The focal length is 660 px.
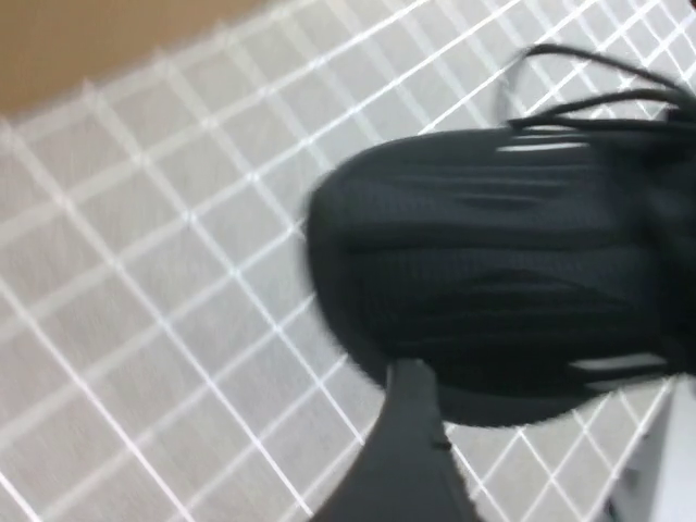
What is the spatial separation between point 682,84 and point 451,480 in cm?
69.9

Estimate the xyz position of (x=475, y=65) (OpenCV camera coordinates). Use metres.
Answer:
(0.102, -0.163, 0.514)

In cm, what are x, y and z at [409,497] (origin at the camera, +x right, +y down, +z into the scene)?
(0.7, 2.2, 6.7)

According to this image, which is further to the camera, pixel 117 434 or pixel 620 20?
pixel 620 20

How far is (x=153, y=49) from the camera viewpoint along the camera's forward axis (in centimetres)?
36.9

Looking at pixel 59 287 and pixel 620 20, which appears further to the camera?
pixel 620 20

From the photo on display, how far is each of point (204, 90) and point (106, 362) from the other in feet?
0.557

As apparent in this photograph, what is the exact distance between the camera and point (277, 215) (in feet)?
1.268

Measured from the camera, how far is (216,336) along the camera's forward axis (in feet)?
1.134

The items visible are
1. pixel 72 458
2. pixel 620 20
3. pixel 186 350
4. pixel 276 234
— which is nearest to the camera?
pixel 72 458

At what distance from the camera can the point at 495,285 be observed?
5.90 inches

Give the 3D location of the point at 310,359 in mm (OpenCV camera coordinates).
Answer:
(-19, 47, 370)

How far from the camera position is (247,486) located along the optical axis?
0.332 meters

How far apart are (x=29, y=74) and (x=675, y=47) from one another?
0.623 metres

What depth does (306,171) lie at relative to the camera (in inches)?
15.98

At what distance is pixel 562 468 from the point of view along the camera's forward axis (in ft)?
1.453

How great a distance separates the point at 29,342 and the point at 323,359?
15.1cm

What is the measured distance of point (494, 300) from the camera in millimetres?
150

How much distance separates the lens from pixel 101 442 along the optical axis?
0.995 feet

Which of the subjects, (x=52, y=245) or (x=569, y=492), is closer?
(x=52, y=245)

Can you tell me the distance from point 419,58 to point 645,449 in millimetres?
331

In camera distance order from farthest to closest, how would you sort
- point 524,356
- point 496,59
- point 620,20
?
point 620,20, point 496,59, point 524,356

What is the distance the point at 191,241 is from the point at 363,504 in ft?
0.996
